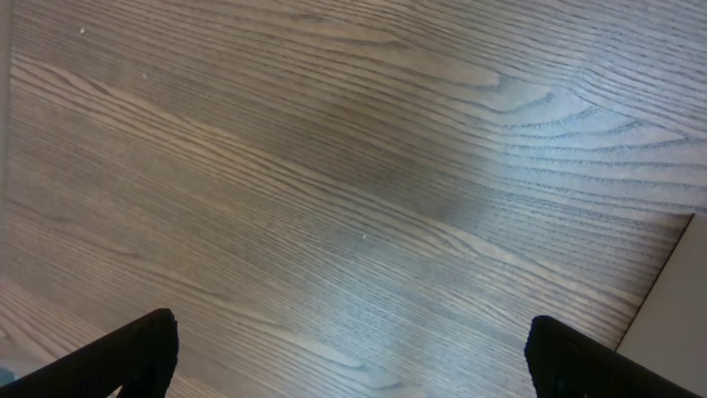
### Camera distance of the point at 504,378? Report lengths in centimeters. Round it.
The camera is 32 centimeters from the point at 504,378.

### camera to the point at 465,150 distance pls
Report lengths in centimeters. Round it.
About 28 centimeters from the camera.

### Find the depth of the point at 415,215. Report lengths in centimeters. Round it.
30 centimeters or so.

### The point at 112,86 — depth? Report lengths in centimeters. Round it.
I'd say 35 centimeters.

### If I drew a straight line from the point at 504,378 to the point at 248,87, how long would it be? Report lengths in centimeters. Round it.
Around 34 centimeters.

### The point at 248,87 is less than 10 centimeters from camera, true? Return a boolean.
false

